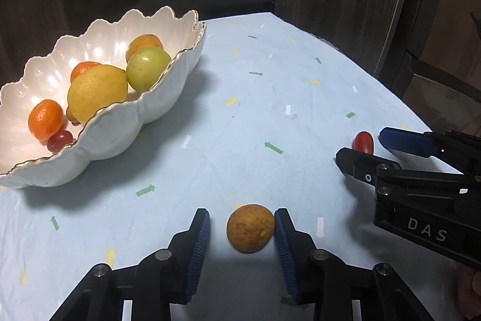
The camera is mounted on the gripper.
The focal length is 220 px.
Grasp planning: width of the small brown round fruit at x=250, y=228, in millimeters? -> 26 mm.
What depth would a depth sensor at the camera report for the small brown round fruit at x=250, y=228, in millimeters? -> 107 mm.
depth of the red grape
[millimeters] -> 147 mm.
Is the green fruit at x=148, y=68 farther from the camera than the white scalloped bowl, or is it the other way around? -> The green fruit.
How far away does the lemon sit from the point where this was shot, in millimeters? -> 144 mm.
